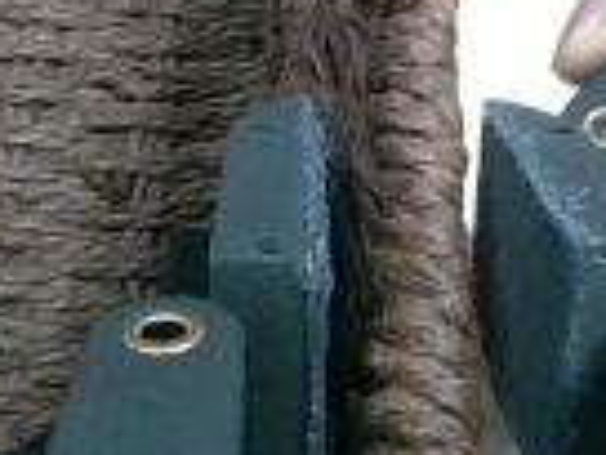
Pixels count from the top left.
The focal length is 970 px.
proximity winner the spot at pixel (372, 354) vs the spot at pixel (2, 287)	the spot at pixel (372, 354)
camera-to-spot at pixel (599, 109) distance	121 mm
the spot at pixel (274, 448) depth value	81 mm
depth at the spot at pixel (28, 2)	238 mm
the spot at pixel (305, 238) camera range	80 mm
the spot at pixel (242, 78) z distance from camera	233 mm
